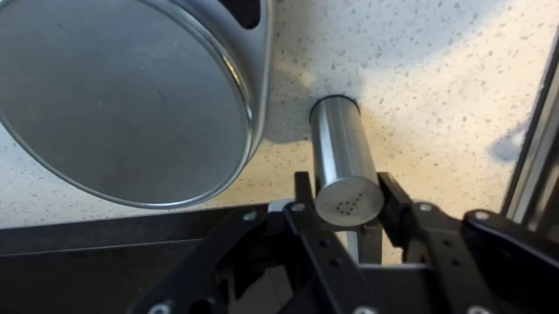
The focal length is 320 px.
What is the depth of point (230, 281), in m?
0.101
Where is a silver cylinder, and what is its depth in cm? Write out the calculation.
Pixel: (350, 196)
Opposite edges: (314, 162), (371, 158)
Size in the image = sqrt((371 - 314)^2 + (162 - 158)^2) = 57 px
Real size ≈ 2.9 cm
Distance = focal length * real size / size in the image = 320 * 2.9 / 57 = 16.3 cm
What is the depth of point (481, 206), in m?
0.263
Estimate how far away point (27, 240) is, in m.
0.294
